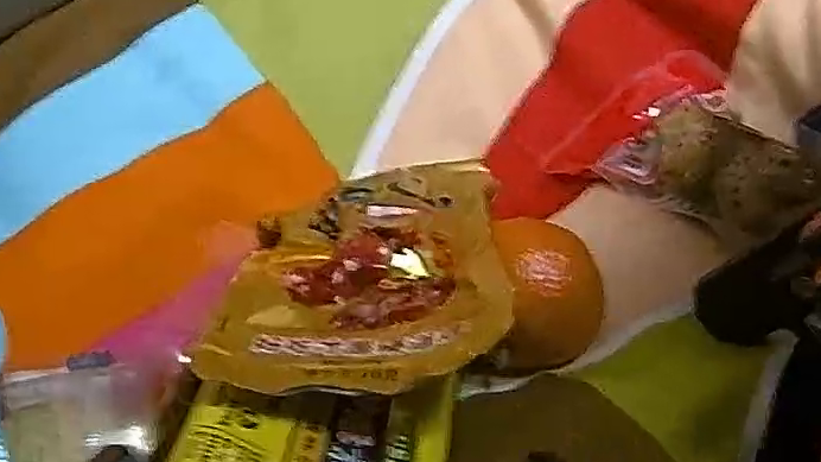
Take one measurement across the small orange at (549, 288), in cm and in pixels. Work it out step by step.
Actual span ≈ 3.2 cm
Opposite edges: (549, 222), (549, 369)
Span in the image = 369 − 222 = 147 px
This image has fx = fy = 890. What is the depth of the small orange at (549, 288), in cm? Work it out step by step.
Depth = focal length × actual span ÷ span in the image = 890 × 3.2 ÷ 147 = 19.4 cm
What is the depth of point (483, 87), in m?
0.252
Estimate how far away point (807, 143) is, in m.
0.196
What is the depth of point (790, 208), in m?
0.186
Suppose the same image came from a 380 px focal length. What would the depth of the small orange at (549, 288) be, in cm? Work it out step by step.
Depth = focal length × actual span ÷ span in the image = 380 × 3.2 ÷ 147 = 8.3 cm
